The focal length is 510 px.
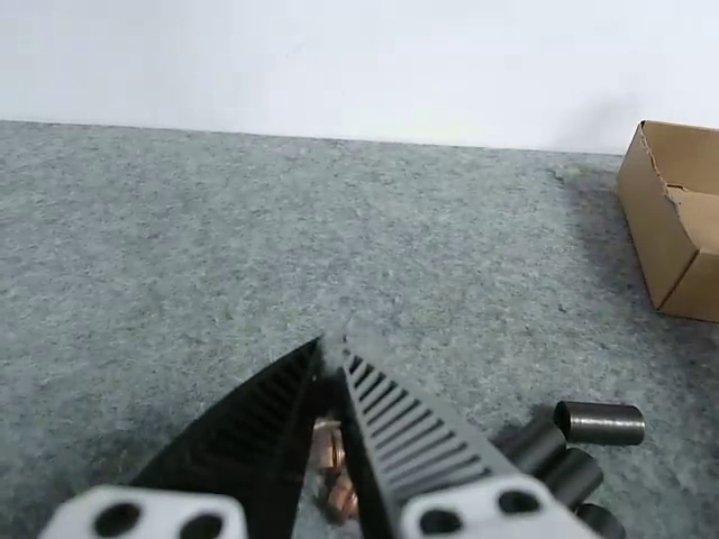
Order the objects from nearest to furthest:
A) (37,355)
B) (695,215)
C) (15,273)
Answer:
1. (37,355)
2. (15,273)
3. (695,215)

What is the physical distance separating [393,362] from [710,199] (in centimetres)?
30.0

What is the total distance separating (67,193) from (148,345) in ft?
0.563

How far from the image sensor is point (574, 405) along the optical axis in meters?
0.224

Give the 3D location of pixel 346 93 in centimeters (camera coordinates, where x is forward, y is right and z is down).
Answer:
(42.8, -1.1, -15.0)

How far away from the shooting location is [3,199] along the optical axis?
353mm

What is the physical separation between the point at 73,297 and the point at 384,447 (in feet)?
0.818

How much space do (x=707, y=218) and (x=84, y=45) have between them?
1.646 feet

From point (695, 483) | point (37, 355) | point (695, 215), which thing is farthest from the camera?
point (695, 215)

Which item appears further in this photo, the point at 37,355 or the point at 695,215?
the point at 695,215

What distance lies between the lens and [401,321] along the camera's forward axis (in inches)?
10.98

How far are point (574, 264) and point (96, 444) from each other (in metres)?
0.285

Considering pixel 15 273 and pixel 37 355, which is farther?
pixel 15 273

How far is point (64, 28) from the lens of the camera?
0.400 meters

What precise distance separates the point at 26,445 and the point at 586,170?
424 mm

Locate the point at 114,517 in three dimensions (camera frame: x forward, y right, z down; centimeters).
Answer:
(7.2, -3.5, 3.5)

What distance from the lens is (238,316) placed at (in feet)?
0.904

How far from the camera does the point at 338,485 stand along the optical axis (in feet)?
0.637

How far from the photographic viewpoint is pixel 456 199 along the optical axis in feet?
1.252

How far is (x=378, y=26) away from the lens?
1.293 ft

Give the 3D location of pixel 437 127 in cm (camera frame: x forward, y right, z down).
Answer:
(44.5, 6.9, -12.6)

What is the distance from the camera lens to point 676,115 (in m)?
0.434
